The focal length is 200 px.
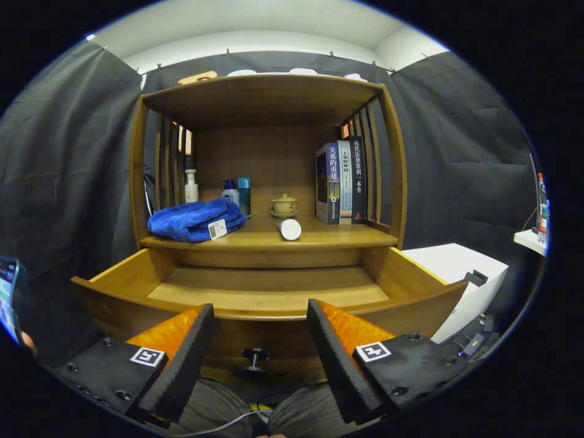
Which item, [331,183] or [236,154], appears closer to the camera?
[331,183]

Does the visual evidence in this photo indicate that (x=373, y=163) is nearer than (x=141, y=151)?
No

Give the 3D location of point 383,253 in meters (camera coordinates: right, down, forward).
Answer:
(0.196, 0.079, 0.384)

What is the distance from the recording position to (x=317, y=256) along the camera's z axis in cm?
48.3

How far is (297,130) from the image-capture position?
64.2 centimetres

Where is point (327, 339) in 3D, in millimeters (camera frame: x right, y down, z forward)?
(23, 76, 91)

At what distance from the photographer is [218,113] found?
1.528 ft

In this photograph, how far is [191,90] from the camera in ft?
1.00

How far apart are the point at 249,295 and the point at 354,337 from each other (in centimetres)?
30.1

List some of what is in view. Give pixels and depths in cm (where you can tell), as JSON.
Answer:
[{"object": "screen", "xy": [217, 228], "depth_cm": 36.2}, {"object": "ceramic lidded pot", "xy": [284, 205], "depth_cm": 60.1}, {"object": "wooden drawer", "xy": [266, 291], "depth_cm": 37.5}, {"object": "folded blue towel", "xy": [194, 219], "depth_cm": 31.5}, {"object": "white cylinder", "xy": [289, 229], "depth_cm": 35.5}, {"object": "phone", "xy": [6, 295]}]

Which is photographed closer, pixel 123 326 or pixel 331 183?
pixel 123 326

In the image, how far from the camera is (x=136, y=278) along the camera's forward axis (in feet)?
0.89

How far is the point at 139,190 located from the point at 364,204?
1.766 feet

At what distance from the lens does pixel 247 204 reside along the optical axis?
59.2 cm

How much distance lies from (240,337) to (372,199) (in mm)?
465

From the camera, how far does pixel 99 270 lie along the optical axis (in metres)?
0.59

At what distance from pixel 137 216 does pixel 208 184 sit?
1.202 feet

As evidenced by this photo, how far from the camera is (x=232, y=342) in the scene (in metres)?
0.14
